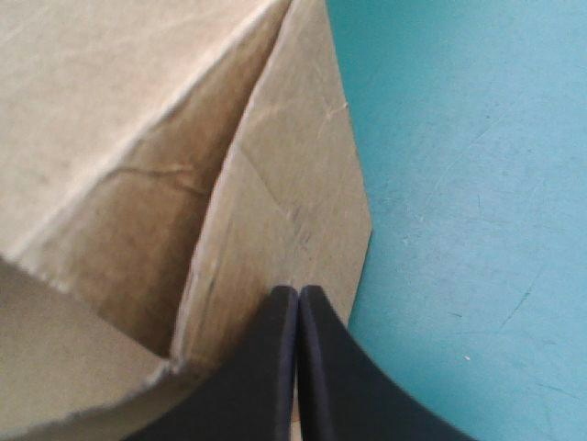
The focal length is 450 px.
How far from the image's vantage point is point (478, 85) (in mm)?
285

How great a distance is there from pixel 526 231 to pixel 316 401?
0.722 ft

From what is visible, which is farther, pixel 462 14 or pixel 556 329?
pixel 462 14

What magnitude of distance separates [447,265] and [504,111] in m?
0.101

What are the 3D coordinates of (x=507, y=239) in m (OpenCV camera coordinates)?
(0.119, 0.022, 0.252)

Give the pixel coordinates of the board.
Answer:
(275, 210)

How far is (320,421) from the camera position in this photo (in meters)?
0.064

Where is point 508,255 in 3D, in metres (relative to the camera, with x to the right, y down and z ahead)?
(0.118, 0.031, 0.249)

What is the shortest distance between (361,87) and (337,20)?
5.9 centimetres

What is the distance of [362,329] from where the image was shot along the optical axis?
0.254 meters

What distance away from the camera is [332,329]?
9.5 centimetres

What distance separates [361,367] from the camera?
0.081 m

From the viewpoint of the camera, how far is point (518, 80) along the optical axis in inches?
11.01

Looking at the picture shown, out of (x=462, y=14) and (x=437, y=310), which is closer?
(x=437, y=310)

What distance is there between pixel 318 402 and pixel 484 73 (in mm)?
269

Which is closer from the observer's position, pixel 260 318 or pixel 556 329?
pixel 260 318

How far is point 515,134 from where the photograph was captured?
27.0 centimetres

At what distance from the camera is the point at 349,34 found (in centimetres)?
32.0
